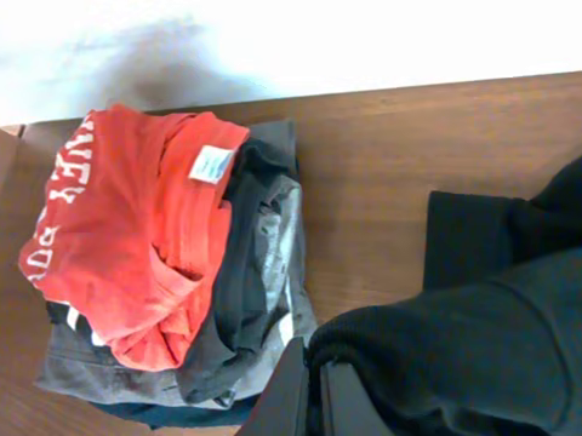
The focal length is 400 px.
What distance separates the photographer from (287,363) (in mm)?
78

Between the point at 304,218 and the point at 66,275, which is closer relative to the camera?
the point at 66,275

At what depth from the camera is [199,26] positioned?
38.0 cm

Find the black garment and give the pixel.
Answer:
(537,316)

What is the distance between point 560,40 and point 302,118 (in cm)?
25.9

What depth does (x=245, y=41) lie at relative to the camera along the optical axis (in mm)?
391

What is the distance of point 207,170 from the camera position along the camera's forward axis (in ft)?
1.10

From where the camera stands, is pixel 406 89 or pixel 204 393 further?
pixel 406 89

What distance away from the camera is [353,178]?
0.41m

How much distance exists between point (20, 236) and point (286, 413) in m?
0.63

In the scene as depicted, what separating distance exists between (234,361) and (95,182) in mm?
214

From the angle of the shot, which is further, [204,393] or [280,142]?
[280,142]

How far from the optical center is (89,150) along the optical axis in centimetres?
39.3

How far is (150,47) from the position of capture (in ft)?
1.39

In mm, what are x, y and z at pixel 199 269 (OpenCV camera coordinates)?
(-73, 41, 322)

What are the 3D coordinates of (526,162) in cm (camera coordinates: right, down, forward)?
(21.6, -5.0, 34.3)

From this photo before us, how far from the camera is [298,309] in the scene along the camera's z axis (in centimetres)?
35.8

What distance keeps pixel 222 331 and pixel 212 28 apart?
279 millimetres
